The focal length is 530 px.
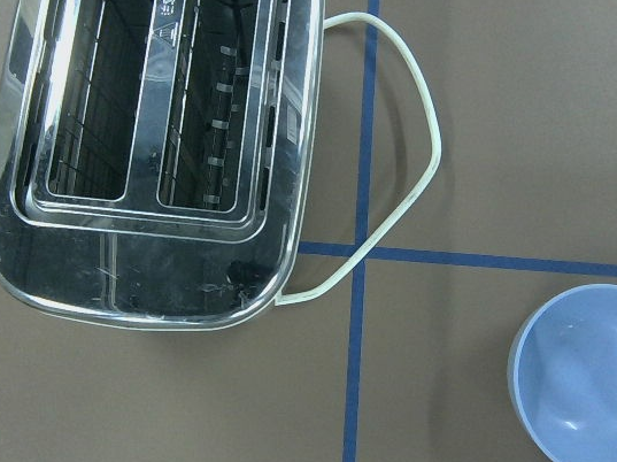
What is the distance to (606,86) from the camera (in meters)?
0.467

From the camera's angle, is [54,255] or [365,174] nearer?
[54,255]

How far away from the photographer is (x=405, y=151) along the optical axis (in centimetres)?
44.9

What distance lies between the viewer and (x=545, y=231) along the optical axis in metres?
0.445

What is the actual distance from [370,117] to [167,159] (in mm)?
239

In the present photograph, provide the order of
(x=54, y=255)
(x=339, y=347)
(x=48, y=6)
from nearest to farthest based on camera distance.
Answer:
1. (x=54, y=255)
2. (x=48, y=6)
3. (x=339, y=347)

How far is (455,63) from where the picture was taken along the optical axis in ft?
1.519

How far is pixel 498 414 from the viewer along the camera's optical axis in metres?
0.423

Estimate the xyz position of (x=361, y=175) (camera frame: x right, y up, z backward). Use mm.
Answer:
(44, 46, -444)

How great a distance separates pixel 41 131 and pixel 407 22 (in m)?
0.331

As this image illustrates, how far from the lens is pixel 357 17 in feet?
1.508

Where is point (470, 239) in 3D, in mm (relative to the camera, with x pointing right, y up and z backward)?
(133, -7, -441)

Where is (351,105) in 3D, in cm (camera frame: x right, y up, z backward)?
(3.6, 10.7, -45.3)

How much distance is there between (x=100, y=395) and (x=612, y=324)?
0.397 meters

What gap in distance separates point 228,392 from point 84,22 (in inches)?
10.81

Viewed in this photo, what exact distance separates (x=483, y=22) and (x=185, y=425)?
417mm

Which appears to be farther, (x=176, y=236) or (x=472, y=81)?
(x=472, y=81)

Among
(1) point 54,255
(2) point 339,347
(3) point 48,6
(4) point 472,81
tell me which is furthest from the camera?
(4) point 472,81

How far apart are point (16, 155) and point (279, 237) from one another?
0.425 ft

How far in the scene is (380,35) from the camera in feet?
1.520

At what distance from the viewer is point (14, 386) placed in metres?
0.398

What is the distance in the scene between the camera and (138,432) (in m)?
0.400
